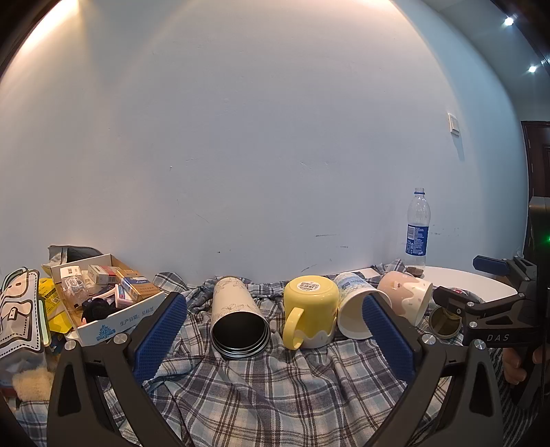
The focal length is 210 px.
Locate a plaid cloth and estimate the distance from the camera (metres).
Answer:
(275, 385), 0.212 metres

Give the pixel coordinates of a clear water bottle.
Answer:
[418,230]

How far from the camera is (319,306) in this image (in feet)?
0.88

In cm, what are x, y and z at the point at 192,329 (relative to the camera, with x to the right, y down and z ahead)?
(-13.9, 16.4, 31.1)

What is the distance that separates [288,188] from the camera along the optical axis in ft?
1.60

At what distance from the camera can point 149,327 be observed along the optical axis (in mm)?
72

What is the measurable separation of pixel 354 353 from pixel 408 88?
32.33 inches

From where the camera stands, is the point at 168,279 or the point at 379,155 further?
the point at 379,155

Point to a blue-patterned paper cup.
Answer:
(358,309)

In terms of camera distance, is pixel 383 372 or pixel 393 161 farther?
pixel 393 161

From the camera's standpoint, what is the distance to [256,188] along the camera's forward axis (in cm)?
47.2

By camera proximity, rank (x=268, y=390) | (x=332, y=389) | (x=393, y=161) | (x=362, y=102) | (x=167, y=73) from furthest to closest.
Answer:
1. (x=393, y=161)
2. (x=362, y=102)
3. (x=167, y=73)
4. (x=268, y=390)
5. (x=332, y=389)

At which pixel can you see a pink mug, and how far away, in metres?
(407, 296), 0.281 metres

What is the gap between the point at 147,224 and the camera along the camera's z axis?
16.86 inches

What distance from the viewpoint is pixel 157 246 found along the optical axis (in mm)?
442

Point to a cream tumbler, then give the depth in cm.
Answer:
(237, 320), 29.1 cm

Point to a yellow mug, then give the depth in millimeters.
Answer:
[311, 311], 267 millimeters

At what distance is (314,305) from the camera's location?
0.874ft

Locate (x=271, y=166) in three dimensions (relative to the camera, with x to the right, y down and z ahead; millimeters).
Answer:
(-7, -151, 470)

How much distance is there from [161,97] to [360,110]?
1.722 ft

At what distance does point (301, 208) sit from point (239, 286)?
248mm

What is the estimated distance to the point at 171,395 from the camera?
0.549 ft

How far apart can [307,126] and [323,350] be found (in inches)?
18.73
